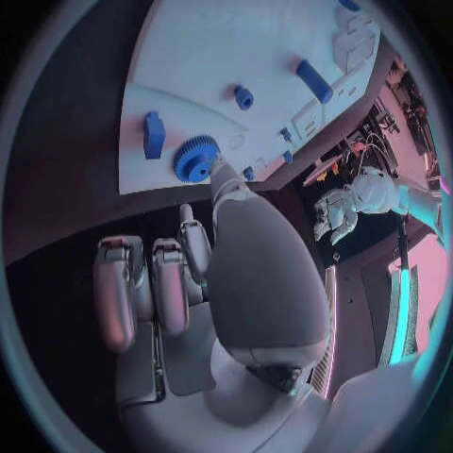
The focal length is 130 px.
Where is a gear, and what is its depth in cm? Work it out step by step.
Position in the image: (195, 159)
Endpoints: (184, 181), (205, 135)
Apparent size = sqrt((205 - 184)^2 + (181 - 135)^2) = 51 px
Actual size: about 5.2 cm
Depth = focal length * actual size / apparent size = 130 * 5.2 / 51 = 13.3 cm
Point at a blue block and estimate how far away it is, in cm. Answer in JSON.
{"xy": [153, 135], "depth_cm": 7.1}
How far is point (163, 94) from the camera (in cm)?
6.9
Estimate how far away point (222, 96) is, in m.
0.085
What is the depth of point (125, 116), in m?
0.067
